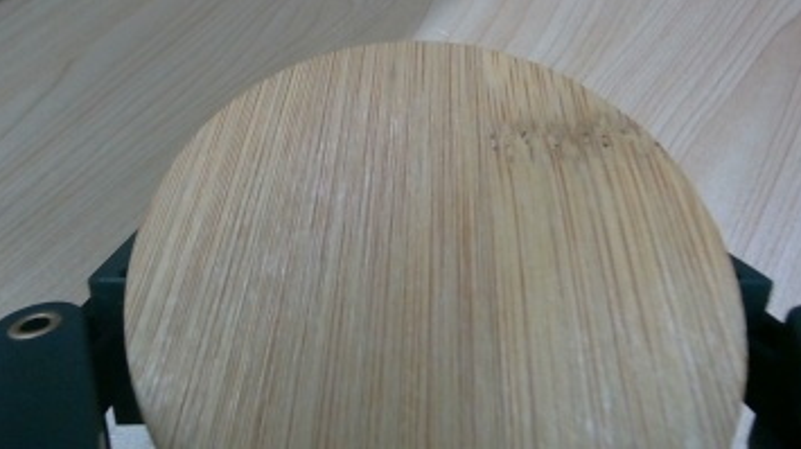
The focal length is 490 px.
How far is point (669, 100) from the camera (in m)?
0.222
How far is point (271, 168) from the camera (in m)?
0.077
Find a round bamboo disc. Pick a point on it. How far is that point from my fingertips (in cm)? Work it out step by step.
Where the fingertips would meet: pixel (398, 211), depth ≈ 11.4 cm
Round bamboo disc: pixel (432, 256), depth ≈ 6.7 cm
Ahead = object depth - fingertip depth = 6.7 - 11.4 = -4.7 cm
Right of the fingertips ≈ 0.1 cm
Down from the fingertips ≈ 0.3 cm
Distance = sqrt(ahead^2 + right^2 + down^2) = sqrt((-4.7)^2 + 0.1^2 + 0.3^2) = 4.7 cm
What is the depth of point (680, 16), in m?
0.255
